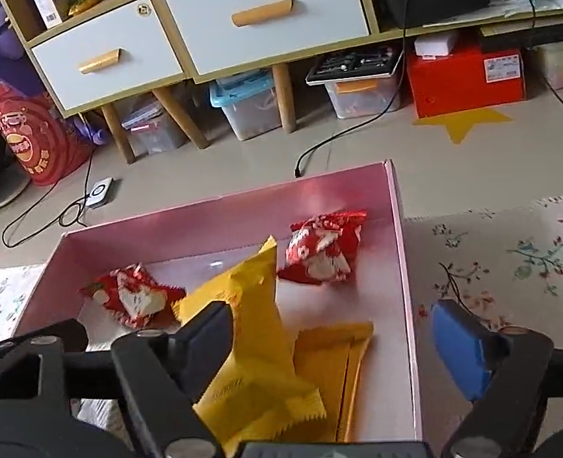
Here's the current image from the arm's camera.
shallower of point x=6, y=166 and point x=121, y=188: point x=121, y=188
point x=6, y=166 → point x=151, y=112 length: 81.4cm
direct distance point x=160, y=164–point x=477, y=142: 72.8cm
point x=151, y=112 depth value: 110.1cm
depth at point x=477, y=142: 81.5cm
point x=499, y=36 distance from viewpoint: 76.6cm
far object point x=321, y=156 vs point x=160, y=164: point x=160, y=164
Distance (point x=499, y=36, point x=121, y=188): 90.2cm
